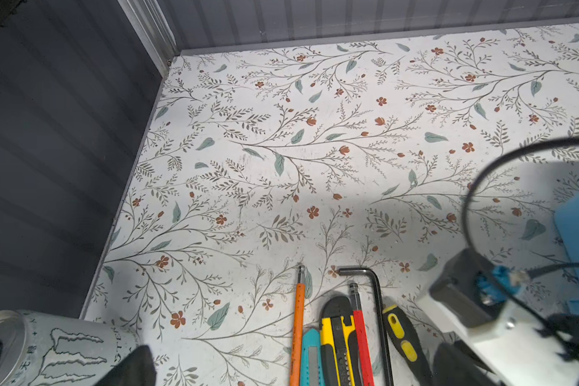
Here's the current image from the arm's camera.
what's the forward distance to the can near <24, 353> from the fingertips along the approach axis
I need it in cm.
7.5

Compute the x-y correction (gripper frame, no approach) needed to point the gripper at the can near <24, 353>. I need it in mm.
188 to the left, 94 down

